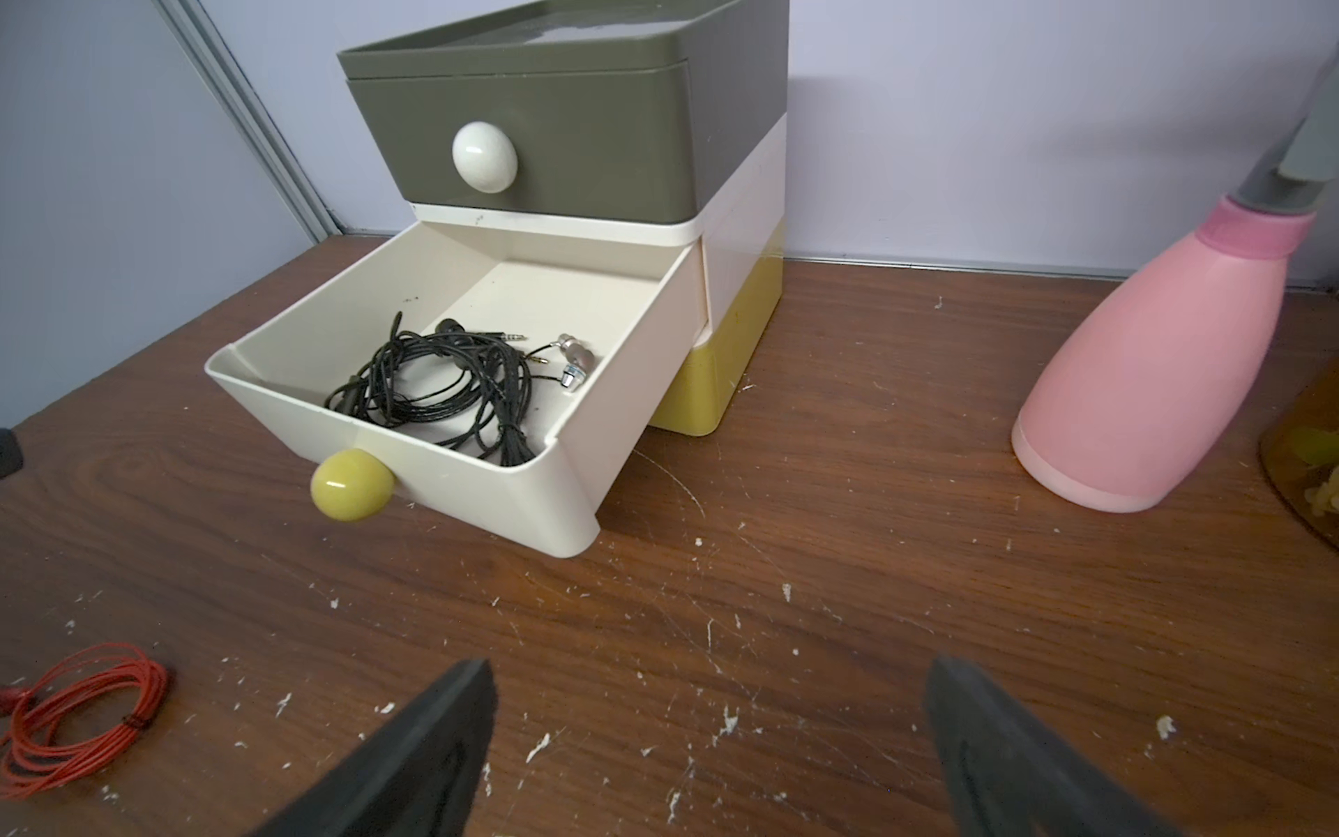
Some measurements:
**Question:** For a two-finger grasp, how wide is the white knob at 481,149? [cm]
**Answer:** Probably around 3 cm.

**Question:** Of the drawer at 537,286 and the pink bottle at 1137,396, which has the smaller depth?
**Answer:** The pink bottle is closer.

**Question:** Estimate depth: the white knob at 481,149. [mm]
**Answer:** Roughly 226 mm from the viewpoint.

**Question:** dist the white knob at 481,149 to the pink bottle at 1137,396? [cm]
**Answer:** Approximately 34 cm.

